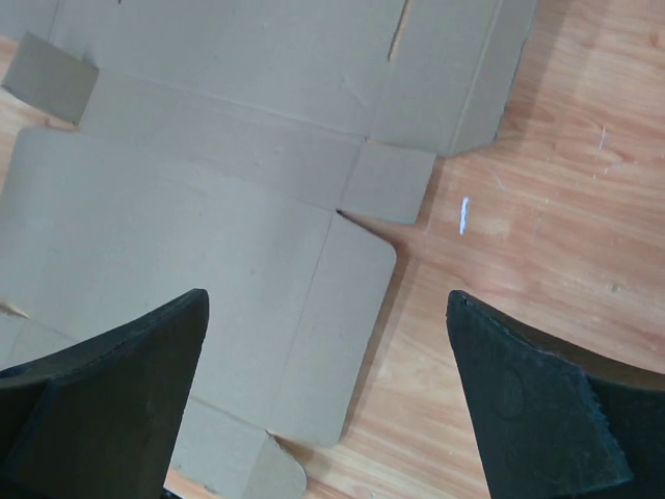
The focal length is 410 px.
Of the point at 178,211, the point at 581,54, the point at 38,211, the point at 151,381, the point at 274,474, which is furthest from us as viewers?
the point at 38,211

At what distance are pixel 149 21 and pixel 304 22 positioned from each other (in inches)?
5.76

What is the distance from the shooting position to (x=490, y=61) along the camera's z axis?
0.286m

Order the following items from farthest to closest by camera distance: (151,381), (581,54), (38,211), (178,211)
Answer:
(38,211) → (178,211) → (581,54) → (151,381)

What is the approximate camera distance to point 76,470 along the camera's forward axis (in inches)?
2.89

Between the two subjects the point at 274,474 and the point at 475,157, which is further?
the point at 274,474

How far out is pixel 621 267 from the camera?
10.38 inches

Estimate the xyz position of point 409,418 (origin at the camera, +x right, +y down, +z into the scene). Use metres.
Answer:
(0.058, 0.125, 0.292)

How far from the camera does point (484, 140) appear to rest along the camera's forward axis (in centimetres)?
28.4

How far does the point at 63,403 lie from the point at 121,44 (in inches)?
15.25

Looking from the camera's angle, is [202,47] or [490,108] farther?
[202,47]

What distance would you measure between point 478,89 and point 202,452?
353 mm

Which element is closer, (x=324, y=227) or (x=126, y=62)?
(x=324, y=227)

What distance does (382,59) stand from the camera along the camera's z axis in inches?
11.99

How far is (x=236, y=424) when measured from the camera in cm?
32.2

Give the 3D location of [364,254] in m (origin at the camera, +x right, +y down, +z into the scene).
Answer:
(0.025, 0.005, 0.298)

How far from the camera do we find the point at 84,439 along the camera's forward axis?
75mm

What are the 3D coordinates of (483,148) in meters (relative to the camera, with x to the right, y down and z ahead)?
(0.109, -0.070, 0.286)

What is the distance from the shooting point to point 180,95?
1.131ft

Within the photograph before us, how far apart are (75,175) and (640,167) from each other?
0.450 meters

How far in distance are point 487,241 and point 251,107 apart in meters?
0.211

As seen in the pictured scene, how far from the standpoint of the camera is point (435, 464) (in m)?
0.287

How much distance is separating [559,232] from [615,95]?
0.098m
